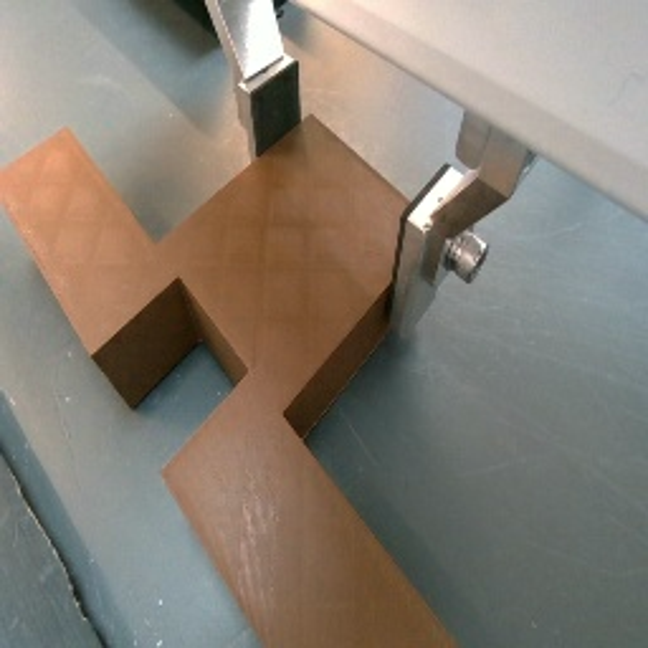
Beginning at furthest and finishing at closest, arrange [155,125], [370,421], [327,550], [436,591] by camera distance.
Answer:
[155,125]
[370,421]
[436,591]
[327,550]

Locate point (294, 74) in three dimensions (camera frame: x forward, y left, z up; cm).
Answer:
(14.8, 0.8, 7.0)

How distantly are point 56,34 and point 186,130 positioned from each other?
104mm

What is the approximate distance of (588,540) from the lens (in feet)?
0.41

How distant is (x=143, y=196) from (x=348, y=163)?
94 millimetres

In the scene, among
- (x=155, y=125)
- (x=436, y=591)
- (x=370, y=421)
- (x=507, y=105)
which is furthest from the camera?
(x=155, y=125)

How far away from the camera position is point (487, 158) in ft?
0.30

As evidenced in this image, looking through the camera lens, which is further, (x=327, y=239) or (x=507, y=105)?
(x=327, y=239)

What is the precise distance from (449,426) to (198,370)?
9.1cm

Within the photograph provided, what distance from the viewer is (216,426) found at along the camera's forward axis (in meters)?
0.11

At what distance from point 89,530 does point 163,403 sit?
0.119 feet

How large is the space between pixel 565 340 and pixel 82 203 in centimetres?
18.4

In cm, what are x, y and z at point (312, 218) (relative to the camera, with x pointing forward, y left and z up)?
(14.1, 0.2, 2.8)

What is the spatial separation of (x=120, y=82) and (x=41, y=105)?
39mm

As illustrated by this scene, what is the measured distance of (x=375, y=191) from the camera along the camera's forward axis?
0.15 meters

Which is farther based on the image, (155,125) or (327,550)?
(155,125)

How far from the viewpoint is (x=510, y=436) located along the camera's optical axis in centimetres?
13.7

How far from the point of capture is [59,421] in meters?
0.14

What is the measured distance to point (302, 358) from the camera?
11.8 centimetres

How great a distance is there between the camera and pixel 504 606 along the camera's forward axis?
116mm

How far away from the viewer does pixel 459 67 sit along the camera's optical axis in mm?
68

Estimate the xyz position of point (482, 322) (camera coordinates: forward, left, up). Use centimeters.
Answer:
(15.4, -6.5, 0.0)

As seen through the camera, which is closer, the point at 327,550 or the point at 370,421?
the point at 327,550
